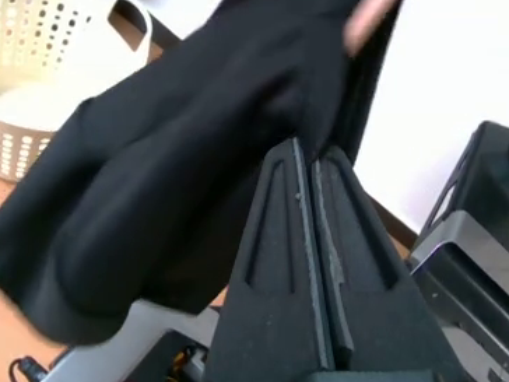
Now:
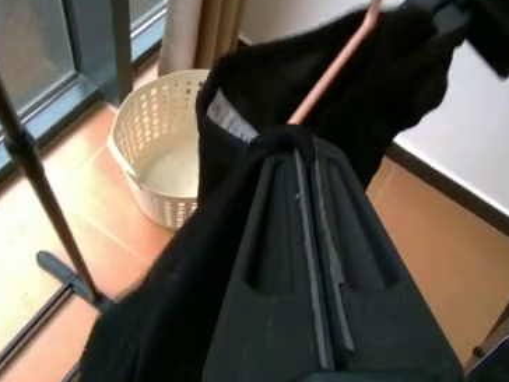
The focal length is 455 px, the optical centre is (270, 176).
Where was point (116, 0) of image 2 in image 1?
out of view
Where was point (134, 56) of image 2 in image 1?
out of view
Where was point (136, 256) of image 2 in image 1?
out of view
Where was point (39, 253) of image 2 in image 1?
out of view
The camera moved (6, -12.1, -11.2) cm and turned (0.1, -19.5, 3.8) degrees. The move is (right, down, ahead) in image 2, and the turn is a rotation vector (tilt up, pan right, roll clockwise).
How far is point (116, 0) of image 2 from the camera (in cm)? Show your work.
In image 1: out of view, so can't triangulate
Depth by eye ≈ 122.2 cm
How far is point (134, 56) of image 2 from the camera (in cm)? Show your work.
In image 1: out of view, so can't triangulate
Depth by eye ≈ 156.7 cm
